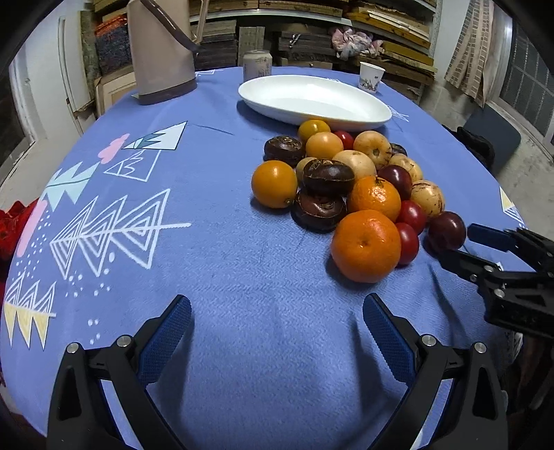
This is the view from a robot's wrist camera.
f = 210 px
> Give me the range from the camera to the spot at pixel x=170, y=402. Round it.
About 0.09 meters
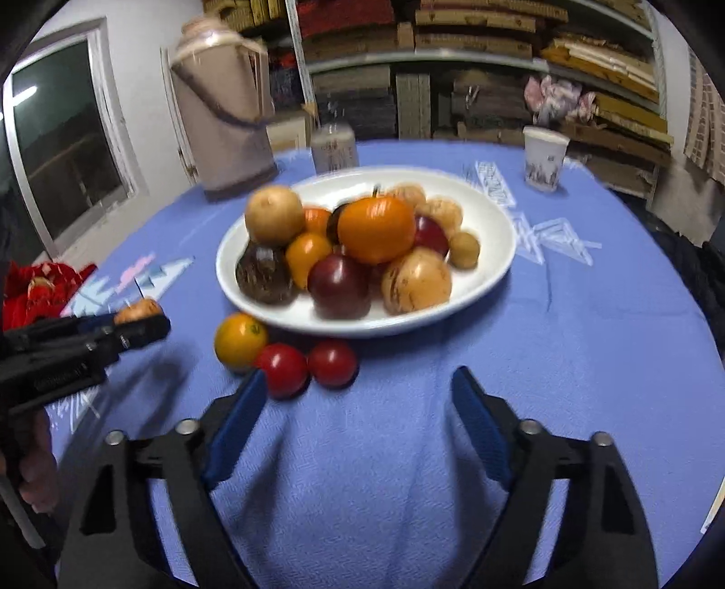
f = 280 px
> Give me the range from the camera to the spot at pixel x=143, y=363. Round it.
About 0.18 meters
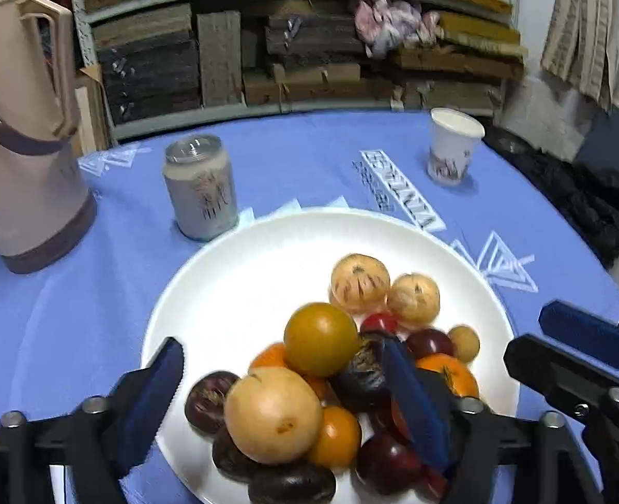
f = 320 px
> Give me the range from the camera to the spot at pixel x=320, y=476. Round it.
About 0.12 meters
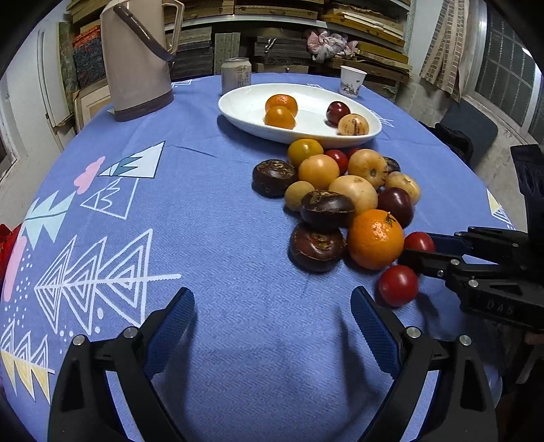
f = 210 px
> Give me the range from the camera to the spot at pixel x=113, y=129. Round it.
About 0.30 meters
